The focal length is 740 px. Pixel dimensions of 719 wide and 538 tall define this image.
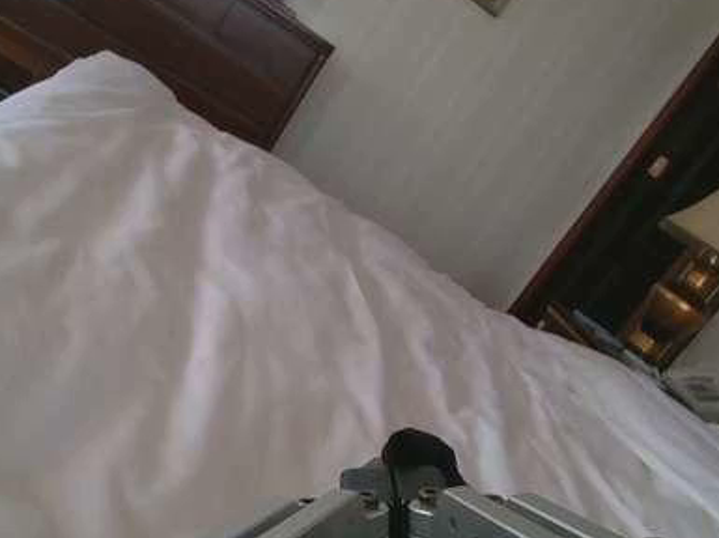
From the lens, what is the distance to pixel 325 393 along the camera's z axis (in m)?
0.619

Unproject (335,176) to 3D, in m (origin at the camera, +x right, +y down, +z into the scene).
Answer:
(-0.114, -0.427, 3.464)

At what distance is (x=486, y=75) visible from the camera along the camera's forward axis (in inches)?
134.70

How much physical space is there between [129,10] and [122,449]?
2.545 metres

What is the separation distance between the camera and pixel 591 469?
95.7 cm

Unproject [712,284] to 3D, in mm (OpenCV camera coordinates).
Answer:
(1195, 55, 2509)

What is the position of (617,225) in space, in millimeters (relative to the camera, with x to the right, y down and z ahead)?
(1255, -211, 3628)

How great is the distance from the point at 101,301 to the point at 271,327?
181mm

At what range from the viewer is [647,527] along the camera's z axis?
2.794 feet

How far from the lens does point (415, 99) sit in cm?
340.8

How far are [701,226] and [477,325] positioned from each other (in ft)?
4.619

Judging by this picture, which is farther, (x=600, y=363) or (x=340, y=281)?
(x=600, y=363)

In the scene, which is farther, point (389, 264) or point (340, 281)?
point (389, 264)

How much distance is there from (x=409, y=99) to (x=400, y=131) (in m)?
0.147

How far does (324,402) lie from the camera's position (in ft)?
1.980

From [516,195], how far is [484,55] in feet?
2.255

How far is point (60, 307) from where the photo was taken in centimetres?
47.7

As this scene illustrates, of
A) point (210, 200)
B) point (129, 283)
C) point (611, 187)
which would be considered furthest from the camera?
point (611, 187)

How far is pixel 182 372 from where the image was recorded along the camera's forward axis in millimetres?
512

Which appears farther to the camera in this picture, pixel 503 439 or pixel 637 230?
pixel 637 230

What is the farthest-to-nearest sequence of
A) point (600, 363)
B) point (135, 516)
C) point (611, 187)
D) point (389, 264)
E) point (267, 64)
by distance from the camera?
point (611, 187)
point (267, 64)
point (600, 363)
point (389, 264)
point (135, 516)

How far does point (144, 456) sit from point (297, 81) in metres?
2.551

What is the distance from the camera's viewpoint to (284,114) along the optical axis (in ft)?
9.388
